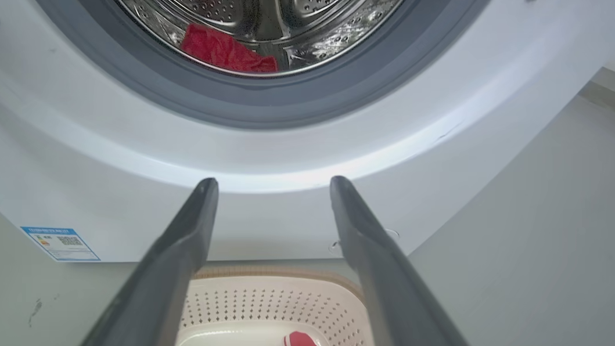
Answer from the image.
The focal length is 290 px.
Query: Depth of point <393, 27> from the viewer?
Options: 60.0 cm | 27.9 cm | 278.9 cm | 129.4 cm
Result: 27.9 cm
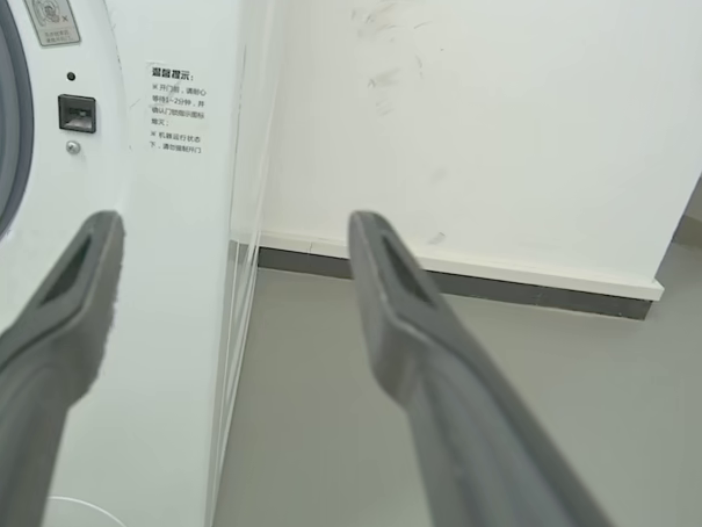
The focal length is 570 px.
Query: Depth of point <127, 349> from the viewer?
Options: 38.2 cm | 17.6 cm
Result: 38.2 cm
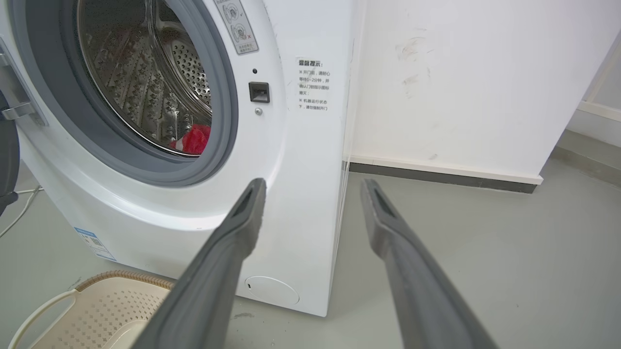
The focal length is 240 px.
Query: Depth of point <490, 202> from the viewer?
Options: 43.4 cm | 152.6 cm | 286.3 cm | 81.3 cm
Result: 81.3 cm
